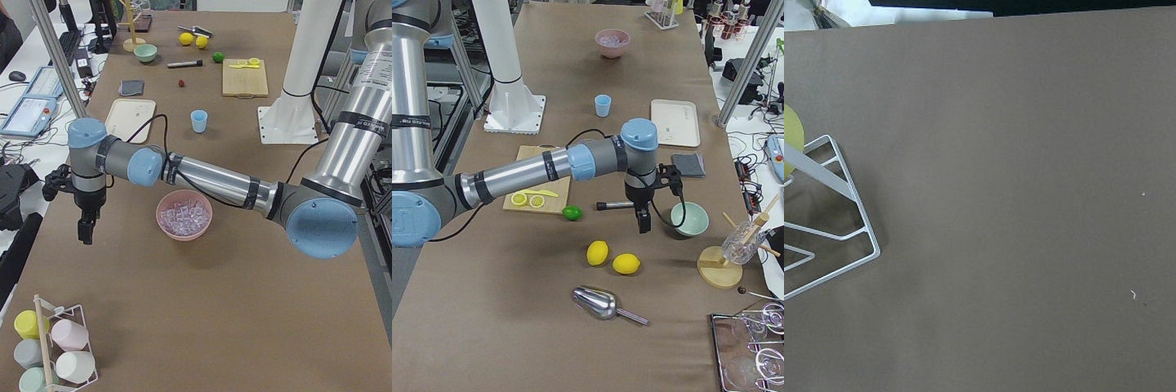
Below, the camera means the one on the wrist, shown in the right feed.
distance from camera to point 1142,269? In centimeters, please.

Maybe 42 centimeters.

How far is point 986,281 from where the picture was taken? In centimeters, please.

That's 43 centimeters.

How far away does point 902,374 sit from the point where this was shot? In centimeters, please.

Depth: 42 centimeters.

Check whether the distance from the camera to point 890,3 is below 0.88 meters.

Yes

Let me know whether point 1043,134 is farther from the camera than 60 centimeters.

No

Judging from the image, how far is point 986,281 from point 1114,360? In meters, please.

Roughly 0.12 meters.

